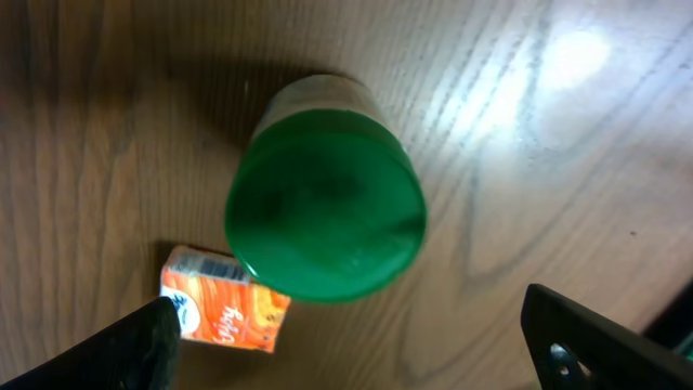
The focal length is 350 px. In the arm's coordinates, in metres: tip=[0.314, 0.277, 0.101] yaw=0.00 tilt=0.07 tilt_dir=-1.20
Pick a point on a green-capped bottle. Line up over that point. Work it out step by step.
Green-capped bottle: at (324, 211)
Where the gripper would land: (341, 270)
Offset right in the image ≈ -0.005 m
Offset up in the image ≈ 0.022 m
Image right, in the arm's axes = (cos(yaw), sin(yaw)) = (cos(0.00), sin(0.00)) = (1.000, 0.000)
Image up, in the arm's axes = (-sin(yaw), cos(yaw)) = (0.000, 1.000)
Move = offset right × image right + offset up × image up = -0.005 × (1.000, 0.000) + 0.022 × (0.000, 1.000) = (-0.005, 0.022) m
New position = tip + move = (0.314, 0.277) + (-0.005, 0.022) = (0.309, 0.299) m
Distance to move = √((-0.005)² + 0.022²) = 0.023 m
Lined up already (within 0.02 m)? 0.023 ≥ 0.02, so no
